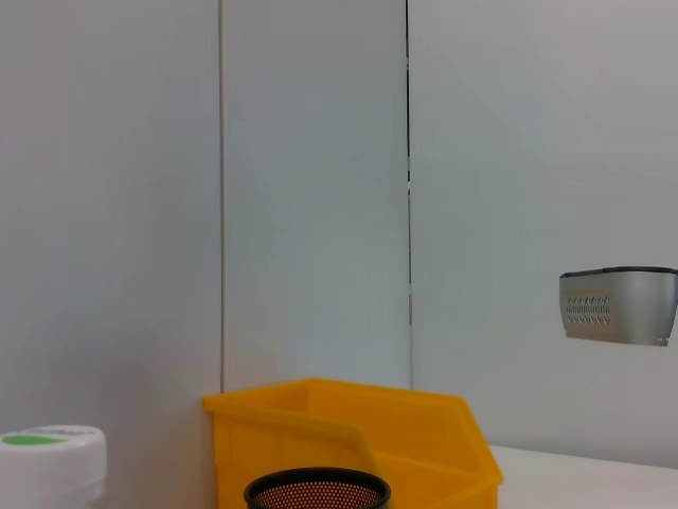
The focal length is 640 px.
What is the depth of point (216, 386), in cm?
58.7
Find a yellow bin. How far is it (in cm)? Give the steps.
Location: (415, 439)
Opposite edges: (214, 444), (486, 444)
Span in pixels = 486 - 214 = 272 px
Real span ≈ 23.0 cm
Depth = focal length × real span / span in pixels = 640 × 23.0 / 272 = 54.1 cm
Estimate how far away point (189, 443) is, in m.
0.56
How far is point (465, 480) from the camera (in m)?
0.54
